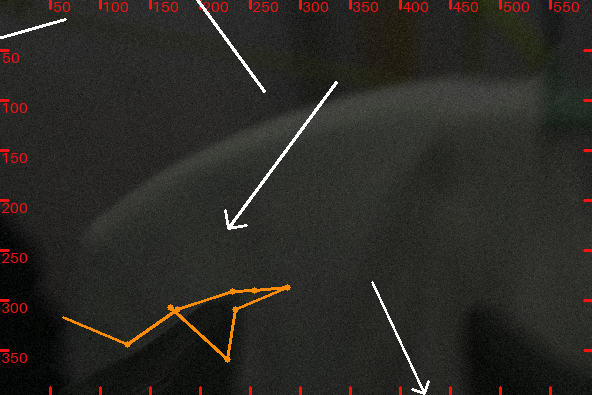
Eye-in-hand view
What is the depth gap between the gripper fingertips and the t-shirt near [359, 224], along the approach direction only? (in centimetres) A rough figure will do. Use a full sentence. The forward offset of the t-shirt near [359, 224] from the gripper's fingertips along the approach axis is 4 centimeters.
